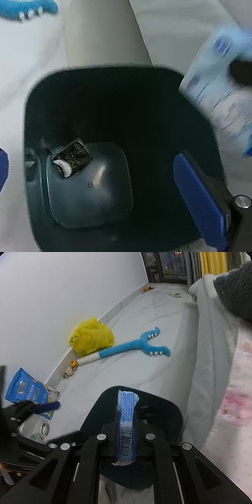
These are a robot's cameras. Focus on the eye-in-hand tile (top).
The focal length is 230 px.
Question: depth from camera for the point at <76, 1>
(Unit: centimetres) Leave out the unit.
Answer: 67.1

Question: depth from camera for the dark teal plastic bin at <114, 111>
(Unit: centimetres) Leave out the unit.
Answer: 40.3

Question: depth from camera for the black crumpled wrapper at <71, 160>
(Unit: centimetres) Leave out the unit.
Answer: 47.5

